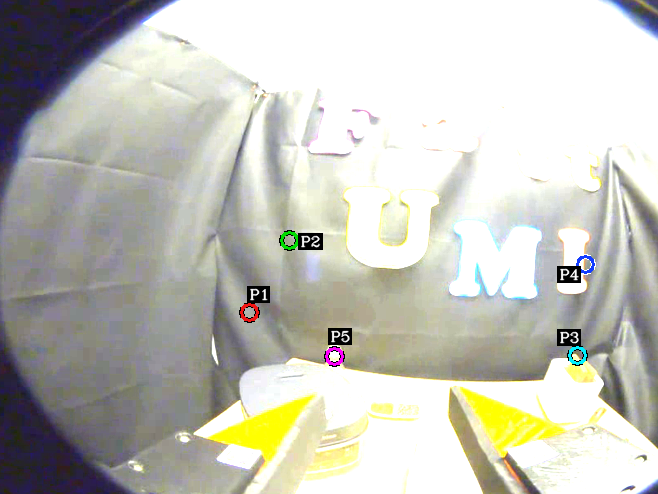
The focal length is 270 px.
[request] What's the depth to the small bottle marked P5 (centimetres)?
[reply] 67.4 centimeters
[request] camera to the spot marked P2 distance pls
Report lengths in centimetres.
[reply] 101.8 centimeters
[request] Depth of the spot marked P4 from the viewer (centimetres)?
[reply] 72.8 centimeters
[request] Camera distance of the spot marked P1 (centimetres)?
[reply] 100.3 centimeters
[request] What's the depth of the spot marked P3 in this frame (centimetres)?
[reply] 68.2 centimeters
